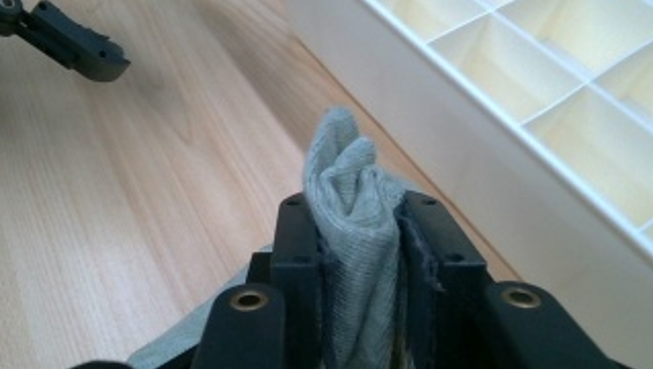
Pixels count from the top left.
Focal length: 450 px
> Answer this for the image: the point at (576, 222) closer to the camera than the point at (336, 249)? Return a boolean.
false
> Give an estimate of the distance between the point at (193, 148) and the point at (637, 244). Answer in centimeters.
approximately 20.3 centimeters
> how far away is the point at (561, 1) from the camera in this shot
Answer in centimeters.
approximately 24.6 centimeters
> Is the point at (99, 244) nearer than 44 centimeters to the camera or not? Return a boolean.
true
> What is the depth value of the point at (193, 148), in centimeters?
approximately 24.4 centimeters
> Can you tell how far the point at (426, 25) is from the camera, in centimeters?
approximately 26.4 centimeters
